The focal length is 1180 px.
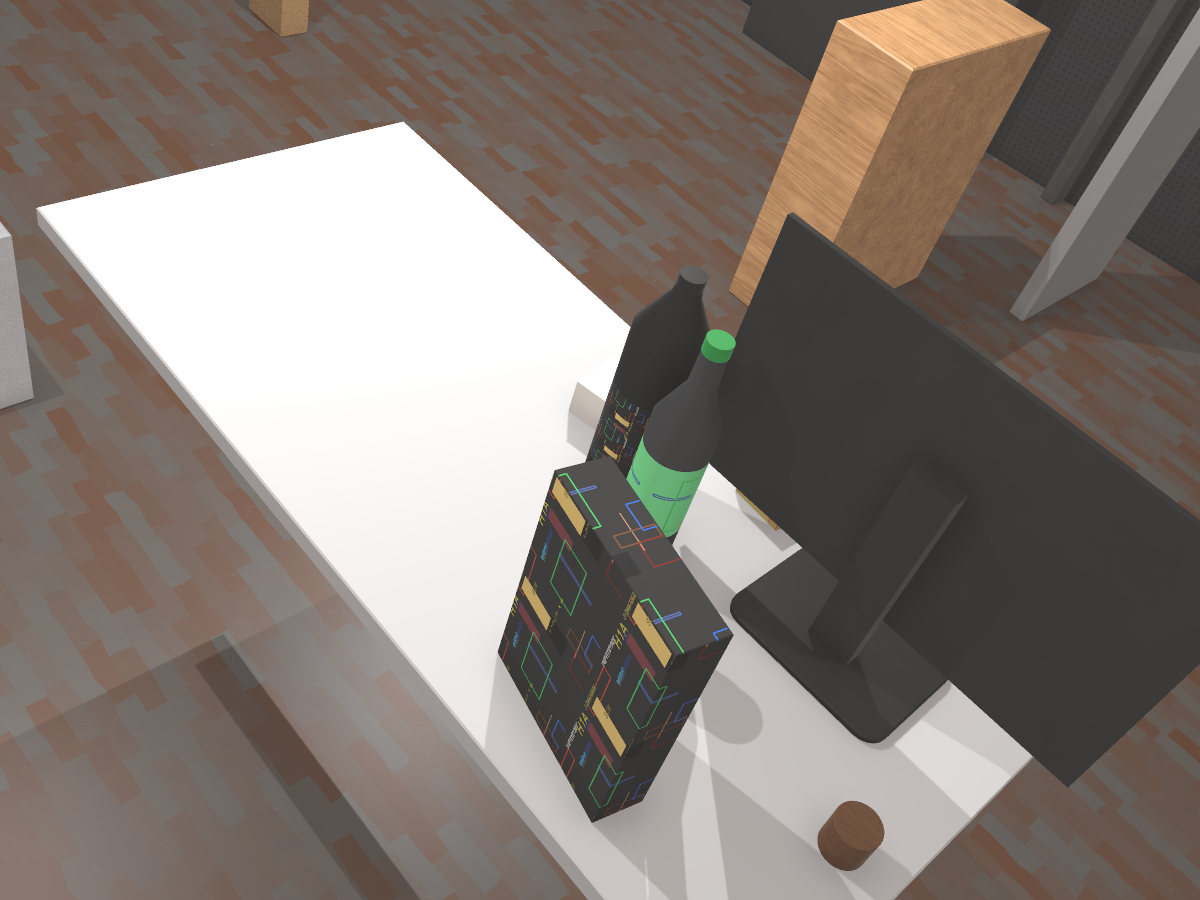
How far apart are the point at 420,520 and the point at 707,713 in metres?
0.372

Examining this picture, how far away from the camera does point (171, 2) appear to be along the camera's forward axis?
3.385 m

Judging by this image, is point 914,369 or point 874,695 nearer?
point 914,369

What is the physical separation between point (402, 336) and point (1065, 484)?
0.820 meters

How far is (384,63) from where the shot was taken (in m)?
3.433

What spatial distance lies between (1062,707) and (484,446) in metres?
0.684

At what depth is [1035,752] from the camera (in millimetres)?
1172

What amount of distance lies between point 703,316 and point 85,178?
2.080 meters

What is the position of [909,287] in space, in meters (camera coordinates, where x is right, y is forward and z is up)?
(0.860, 3.280, 0.451)

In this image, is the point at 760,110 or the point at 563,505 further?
the point at 760,110

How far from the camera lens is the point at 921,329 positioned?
1.081 metres

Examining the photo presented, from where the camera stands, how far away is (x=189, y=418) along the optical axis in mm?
2333

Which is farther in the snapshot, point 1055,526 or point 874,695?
point 874,695

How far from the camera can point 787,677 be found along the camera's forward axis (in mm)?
1267

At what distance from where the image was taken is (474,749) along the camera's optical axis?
44.63 inches

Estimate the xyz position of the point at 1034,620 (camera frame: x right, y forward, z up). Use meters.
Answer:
(0.410, 1.113, -0.161)

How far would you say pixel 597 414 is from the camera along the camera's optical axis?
144.4 cm
